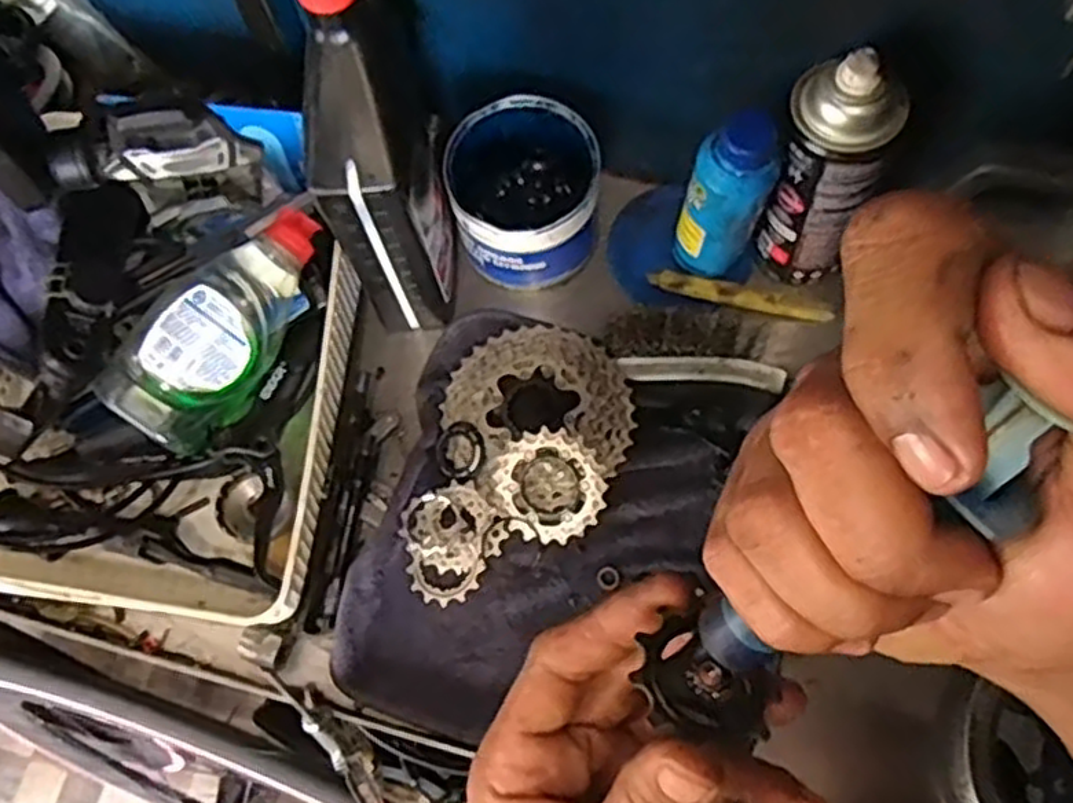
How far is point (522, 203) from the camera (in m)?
0.56
